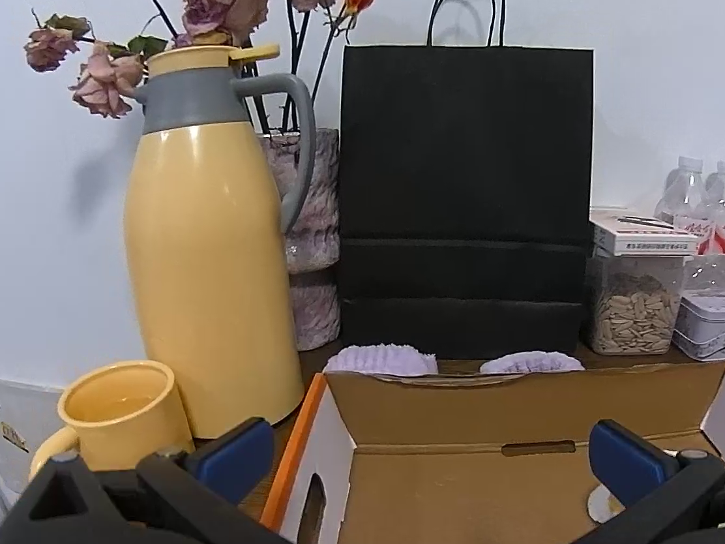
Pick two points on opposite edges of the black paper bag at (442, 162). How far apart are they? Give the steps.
True span ≈ 24.7 cm
Edge pixels: (340, 159), (590, 167)
Span in the image = √((590 − 340)² + (167 − 159)²) = 250 px
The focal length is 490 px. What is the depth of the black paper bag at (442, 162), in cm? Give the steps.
Distance = focal length × true span / span in the image = 490 × 24.7 / 250 = 48.4 cm
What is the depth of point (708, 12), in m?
0.476
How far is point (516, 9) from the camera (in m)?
0.494
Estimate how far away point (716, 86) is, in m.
0.513
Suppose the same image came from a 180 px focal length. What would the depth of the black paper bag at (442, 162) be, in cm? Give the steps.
Distance = focal length × true span / span in the image = 180 × 24.7 / 250 = 17.8 cm
